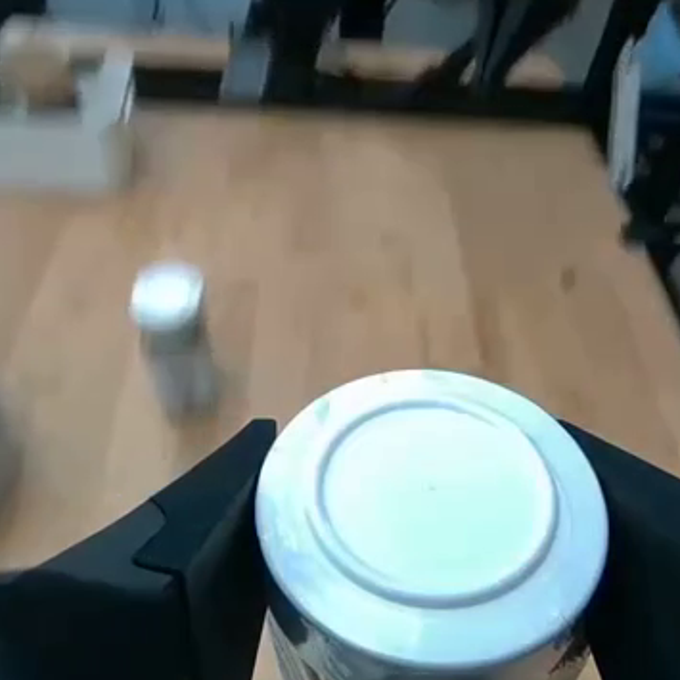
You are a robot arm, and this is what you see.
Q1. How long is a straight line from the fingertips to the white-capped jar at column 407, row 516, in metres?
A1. 0.035m

